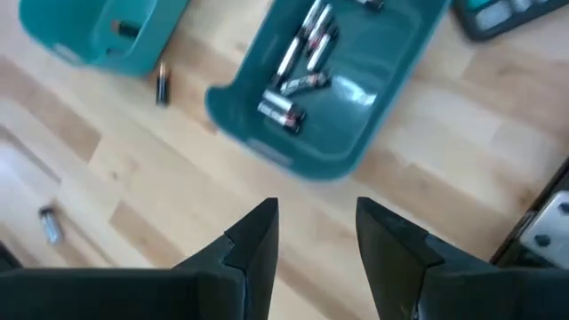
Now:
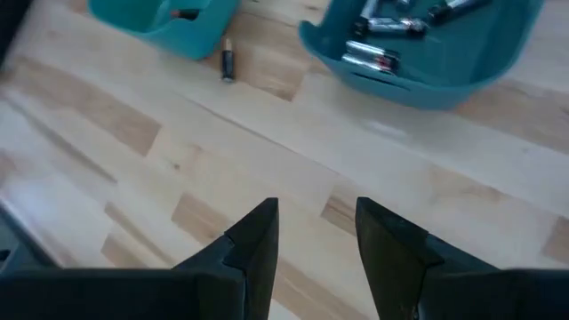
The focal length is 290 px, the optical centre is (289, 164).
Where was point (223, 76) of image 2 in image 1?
[157, 102]
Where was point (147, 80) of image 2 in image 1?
[89, 86]
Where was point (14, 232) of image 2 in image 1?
out of view
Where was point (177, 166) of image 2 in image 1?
[115, 176]
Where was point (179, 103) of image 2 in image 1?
[118, 116]
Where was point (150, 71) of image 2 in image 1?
[92, 78]
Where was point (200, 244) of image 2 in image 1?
[133, 248]
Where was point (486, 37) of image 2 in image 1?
[375, 109]
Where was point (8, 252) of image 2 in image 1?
out of view
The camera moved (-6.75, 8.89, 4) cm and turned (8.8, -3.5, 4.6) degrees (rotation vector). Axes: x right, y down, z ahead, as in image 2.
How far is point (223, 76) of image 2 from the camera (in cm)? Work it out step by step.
Match in image 1: (157, 102)
Lens distortion: small
With the camera's turn undone = (157, 102) rotated by (-8.8, 3.5, -4.6) degrees = (177, 158)
Parallax in y = 158 − 76 = 82 px
Pixels from centre = 158 − 164 = -6 px
Depth = (focal length × move down − pixels from centre × move ahead) ÷ parallax = (290 × 8.89 − (-6) × 4) ÷ 82 = (2578.1 − (-24)) ÷ 82 = 2602.1 ÷ 82 = 31.7 cm
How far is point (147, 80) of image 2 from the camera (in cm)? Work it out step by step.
Match in image 1: (89, 86)
Lens distortion: small
With the camera's turn undone = (89, 86) rotated by (-8.8, 3.5, -4.6) degrees = (115, 149)
Parallax in y = 149 − 80 = 69 px
Pixels from centre = 149 − 164 = -15 px
Depth = (focal length × move down − pixels from centre × move ahead) ÷ parallax = (290 × 8.89 − (-15) × 4) ÷ 69 = (2578.1 − (-60)) ÷ 69 = 2638.1 ÷ 69 = 38.2 cm
